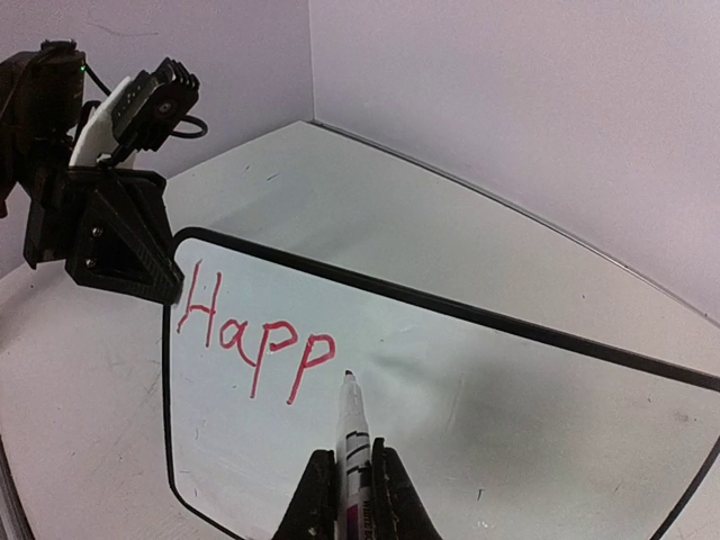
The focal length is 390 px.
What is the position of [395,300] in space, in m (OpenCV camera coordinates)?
(0.018, 0.012, 0.155)

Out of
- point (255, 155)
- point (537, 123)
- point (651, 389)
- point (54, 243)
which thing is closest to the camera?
point (651, 389)

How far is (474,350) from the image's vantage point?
145mm

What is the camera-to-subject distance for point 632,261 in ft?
1.535

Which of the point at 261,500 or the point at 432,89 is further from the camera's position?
the point at 432,89

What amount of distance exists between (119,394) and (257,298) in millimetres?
258

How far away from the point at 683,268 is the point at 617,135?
0.213 meters

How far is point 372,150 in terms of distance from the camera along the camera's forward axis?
67.0cm

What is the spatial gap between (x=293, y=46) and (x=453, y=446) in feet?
2.510

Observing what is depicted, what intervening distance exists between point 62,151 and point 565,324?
0.494 m

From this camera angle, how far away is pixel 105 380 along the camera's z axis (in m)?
0.334

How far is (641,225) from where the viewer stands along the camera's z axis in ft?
1.425

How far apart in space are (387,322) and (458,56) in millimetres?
518

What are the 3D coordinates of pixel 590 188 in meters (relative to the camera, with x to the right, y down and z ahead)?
(0.339, -0.118, 0.472)

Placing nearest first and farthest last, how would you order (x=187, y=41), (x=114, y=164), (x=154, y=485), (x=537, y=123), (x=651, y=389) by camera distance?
(x=651, y=389)
(x=114, y=164)
(x=154, y=485)
(x=537, y=123)
(x=187, y=41)

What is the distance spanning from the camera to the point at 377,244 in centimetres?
48.6

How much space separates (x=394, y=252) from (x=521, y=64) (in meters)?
0.323

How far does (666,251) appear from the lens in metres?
0.421

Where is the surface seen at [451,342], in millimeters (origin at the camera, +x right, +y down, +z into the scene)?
(39, 28, 148)

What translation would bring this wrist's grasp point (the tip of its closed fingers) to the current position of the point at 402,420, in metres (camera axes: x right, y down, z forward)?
(0.020, 0.014, 0.066)

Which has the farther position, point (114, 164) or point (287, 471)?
point (114, 164)

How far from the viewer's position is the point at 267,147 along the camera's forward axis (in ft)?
2.268

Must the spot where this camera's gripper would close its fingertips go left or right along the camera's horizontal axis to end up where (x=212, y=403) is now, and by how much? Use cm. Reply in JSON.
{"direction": "left", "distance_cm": 8.1}

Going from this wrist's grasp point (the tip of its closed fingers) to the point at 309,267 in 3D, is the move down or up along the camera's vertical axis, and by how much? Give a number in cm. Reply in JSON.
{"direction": "up", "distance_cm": 5.3}

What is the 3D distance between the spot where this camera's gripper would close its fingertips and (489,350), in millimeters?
74

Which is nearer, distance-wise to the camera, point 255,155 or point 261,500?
point 261,500

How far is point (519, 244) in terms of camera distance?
1.587 ft
